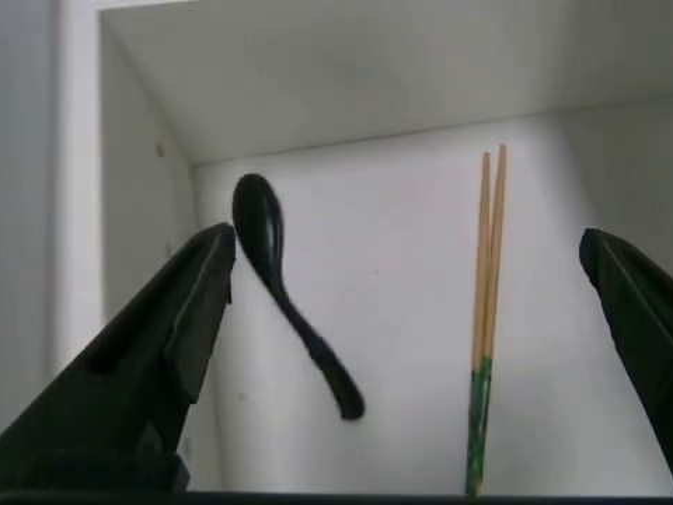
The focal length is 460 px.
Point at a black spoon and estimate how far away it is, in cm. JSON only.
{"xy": [286, 305], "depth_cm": 29.5}
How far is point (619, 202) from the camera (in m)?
0.33
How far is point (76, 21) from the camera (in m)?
0.22
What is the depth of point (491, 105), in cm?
33.9
